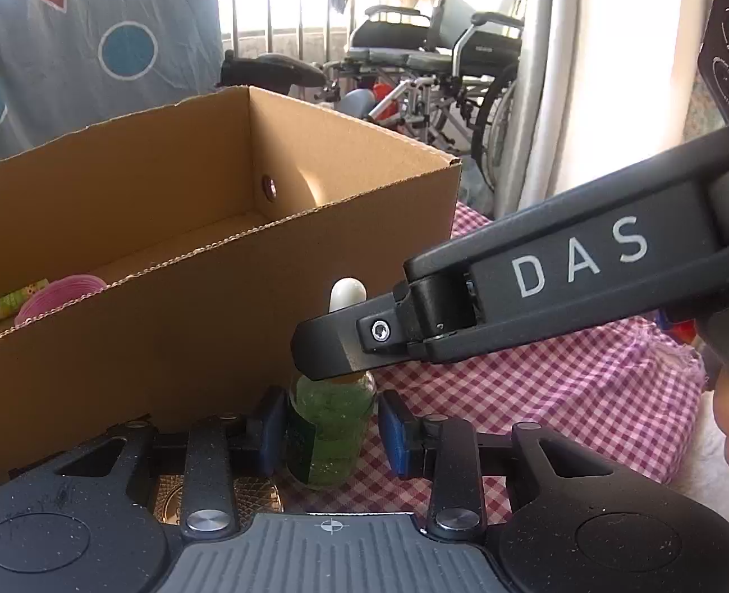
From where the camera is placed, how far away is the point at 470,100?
3.642 feet

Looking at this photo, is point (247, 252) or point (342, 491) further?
point (342, 491)

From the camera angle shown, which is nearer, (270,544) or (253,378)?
(270,544)

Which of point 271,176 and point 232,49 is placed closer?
point 271,176

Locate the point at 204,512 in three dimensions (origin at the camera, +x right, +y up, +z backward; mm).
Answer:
(-26, -37, -61)

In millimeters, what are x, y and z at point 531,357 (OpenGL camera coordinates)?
(98, -35, -231)

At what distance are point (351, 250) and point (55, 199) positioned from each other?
0.222 metres

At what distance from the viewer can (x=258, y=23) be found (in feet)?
4.354

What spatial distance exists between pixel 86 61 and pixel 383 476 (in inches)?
57.27

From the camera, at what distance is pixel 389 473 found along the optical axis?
17.3cm

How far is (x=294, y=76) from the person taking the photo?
1.050 metres

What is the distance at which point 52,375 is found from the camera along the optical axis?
9.4 centimetres

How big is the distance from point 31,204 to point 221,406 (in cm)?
20.7

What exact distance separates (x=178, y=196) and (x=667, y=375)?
0.365 meters

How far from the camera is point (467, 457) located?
83 millimetres

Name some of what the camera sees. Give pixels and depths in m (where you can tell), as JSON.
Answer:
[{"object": "wheelchair", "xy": [445, 64], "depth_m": 1.013}, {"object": "green dropper bottle", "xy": [330, 435], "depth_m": 0.123}, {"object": "open cardboard box", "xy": [198, 345], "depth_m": 0.127}, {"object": "gold mesh-patterned lid", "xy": [255, 497]}]

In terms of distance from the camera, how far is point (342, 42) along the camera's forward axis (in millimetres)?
1582

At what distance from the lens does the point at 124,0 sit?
0.937 meters
